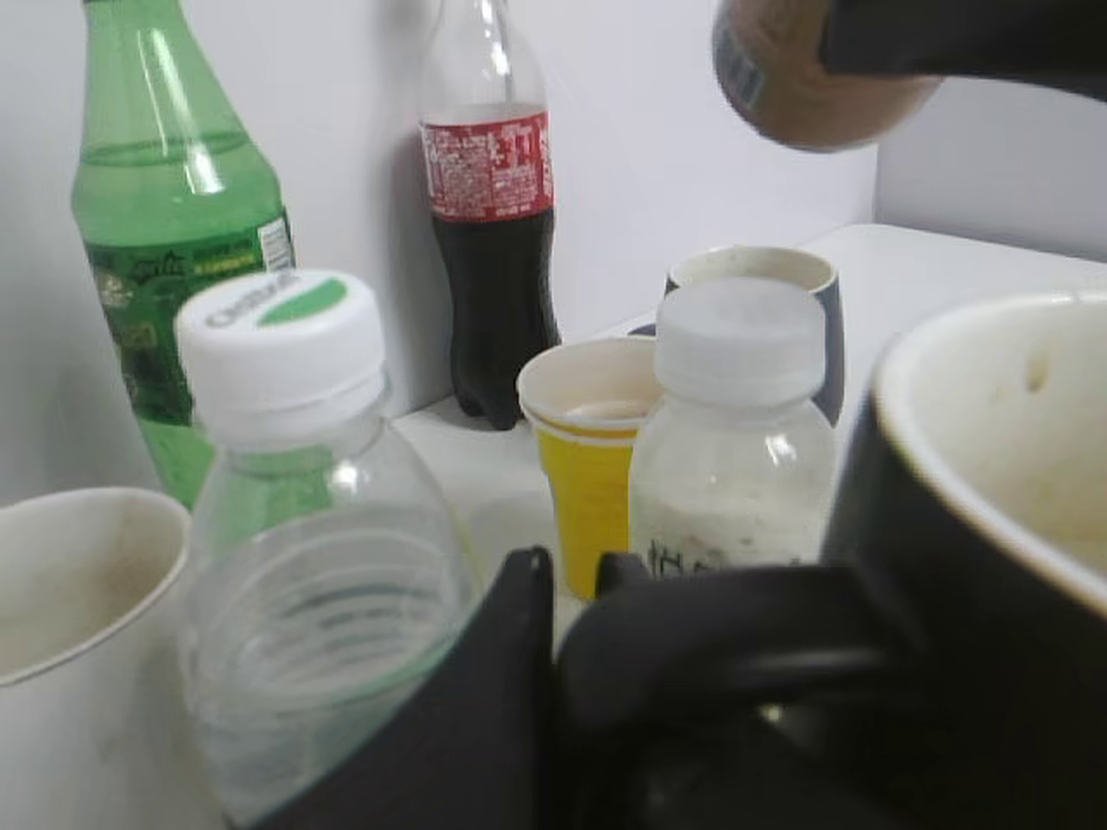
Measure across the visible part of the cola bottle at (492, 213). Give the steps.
True size ≈ 5.8 cm
Endpoints: (432, 218), (553, 210)
Apparent size = √((553 - 432)² + (218 - 210)²) = 121 px
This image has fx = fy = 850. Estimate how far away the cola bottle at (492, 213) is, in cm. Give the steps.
Distance = focal length × true size / apparent size = 850 × 5.8 / 121 = 40.7 cm
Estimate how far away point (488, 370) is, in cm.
42.8
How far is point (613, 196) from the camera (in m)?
0.527
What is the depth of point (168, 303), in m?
0.252
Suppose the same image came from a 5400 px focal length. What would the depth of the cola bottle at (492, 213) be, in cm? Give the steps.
Distance = focal length × true size / apparent size = 5400 × 5.8 / 121 = 258.8 cm
